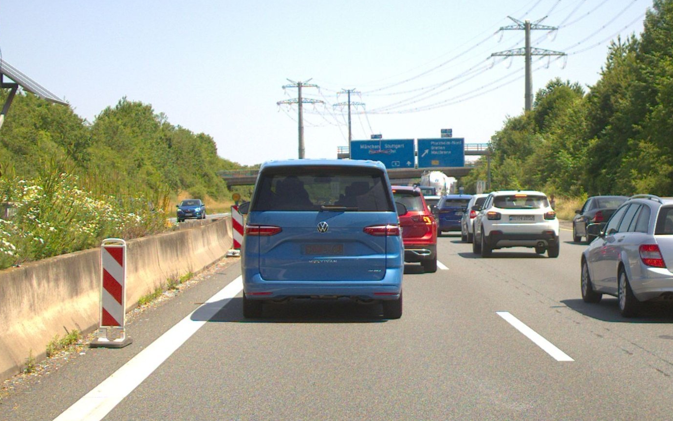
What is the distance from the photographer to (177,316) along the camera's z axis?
64.9 ft

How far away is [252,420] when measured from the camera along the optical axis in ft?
36.3

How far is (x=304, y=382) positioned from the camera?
13146mm

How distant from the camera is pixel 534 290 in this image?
1017 inches

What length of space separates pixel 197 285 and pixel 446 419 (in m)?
15.3

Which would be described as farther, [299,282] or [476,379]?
[299,282]

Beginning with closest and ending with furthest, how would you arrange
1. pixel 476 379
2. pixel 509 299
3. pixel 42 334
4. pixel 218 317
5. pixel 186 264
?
pixel 476 379 → pixel 42 334 → pixel 218 317 → pixel 509 299 → pixel 186 264

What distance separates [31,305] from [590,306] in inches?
373

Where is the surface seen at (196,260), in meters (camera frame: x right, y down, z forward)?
(-2.41, 0.85, 28.81)

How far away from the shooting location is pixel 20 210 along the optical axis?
16530mm

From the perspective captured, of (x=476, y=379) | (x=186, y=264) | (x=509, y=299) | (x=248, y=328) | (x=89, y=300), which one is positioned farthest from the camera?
(x=186, y=264)

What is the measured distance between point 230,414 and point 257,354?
425 centimetres

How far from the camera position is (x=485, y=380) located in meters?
13.4

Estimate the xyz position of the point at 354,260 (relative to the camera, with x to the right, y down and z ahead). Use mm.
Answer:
(199, 567, 18843)

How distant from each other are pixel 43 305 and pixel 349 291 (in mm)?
4661

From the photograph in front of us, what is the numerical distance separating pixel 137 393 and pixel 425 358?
11.8 ft

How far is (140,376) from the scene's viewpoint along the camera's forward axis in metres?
13.6

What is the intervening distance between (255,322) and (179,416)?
7.94m

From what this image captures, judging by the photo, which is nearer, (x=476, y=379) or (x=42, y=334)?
(x=476, y=379)

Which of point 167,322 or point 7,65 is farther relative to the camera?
point 167,322

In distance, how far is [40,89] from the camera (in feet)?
59.4

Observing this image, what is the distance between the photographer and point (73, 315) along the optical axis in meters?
16.3

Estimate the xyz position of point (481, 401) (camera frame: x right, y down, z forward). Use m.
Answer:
(1.03, 1.35, 11.80)
